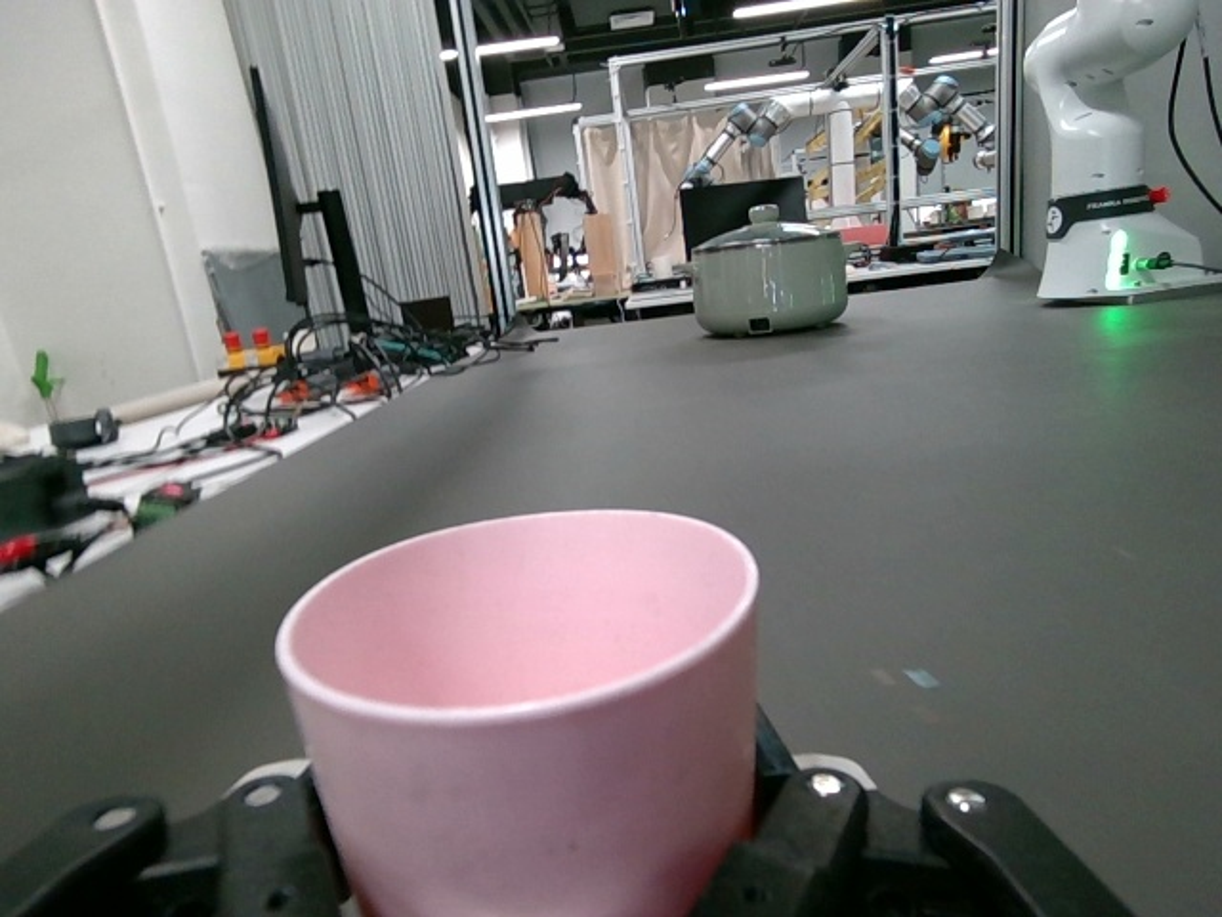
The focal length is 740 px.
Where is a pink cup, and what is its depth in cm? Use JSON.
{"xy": [583, 753], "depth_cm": 8.5}
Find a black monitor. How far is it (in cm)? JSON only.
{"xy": [329, 205], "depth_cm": 130.4}
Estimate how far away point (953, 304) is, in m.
1.24
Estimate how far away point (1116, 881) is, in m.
0.15
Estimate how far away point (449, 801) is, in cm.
8.5
